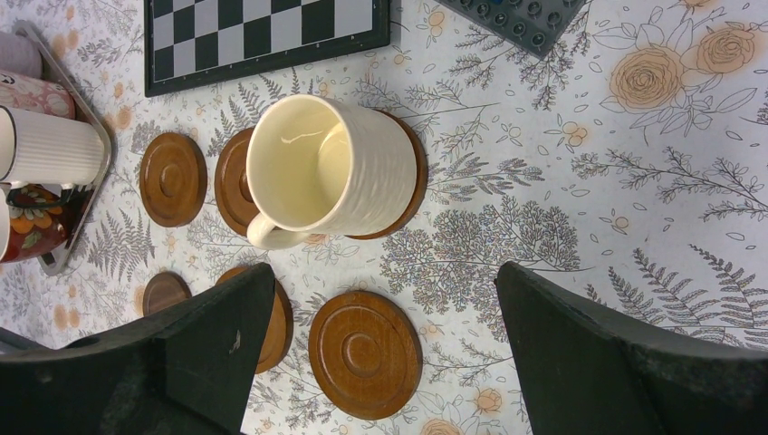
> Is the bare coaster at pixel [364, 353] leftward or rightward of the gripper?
left
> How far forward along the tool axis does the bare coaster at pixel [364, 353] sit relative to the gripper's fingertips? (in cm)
4.8
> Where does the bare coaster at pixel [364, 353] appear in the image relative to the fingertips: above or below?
below
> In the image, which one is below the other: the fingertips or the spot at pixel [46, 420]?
the spot at pixel [46, 420]
